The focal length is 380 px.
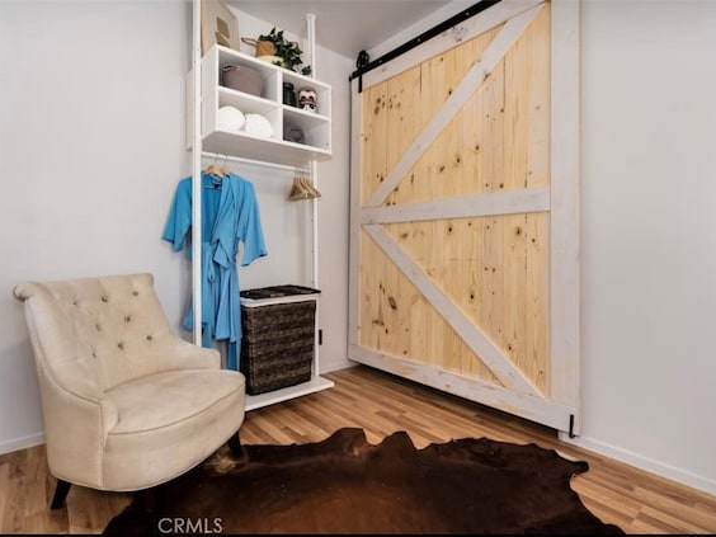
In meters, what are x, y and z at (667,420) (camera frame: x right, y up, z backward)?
(1.40, -0.69, -1.70)

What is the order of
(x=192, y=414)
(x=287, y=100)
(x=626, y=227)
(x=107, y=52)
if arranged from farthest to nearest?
(x=287, y=100), (x=107, y=52), (x=626, y=227), (x=192, y=414)

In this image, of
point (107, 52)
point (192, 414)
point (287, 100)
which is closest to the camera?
point (192, 414)

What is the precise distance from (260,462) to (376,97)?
2.65 m

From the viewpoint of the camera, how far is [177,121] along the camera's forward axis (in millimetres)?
2387

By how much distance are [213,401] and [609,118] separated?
2.24m

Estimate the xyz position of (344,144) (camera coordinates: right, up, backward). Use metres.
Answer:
(-0.11, 1.06, -3.25)

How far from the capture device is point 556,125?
1.97m

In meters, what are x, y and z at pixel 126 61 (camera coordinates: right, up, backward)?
(-1.33, 1.19, -2.19)

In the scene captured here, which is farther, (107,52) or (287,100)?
(287,100)

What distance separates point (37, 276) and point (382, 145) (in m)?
2.31

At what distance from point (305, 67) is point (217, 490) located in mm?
2628

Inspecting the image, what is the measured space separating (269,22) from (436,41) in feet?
4.07

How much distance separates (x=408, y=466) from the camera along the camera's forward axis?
1.75 meters

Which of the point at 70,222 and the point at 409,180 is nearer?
the point at 70,222

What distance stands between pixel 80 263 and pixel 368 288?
1.90m

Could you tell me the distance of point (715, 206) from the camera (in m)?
1.57

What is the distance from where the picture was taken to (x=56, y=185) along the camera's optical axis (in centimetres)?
200

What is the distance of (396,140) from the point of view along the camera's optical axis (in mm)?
2849

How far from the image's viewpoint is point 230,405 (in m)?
1.64

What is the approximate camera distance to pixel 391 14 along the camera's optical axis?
8.91 feet

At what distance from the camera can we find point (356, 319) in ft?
10.5

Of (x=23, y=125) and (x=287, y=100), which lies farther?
(x=287, y=100)
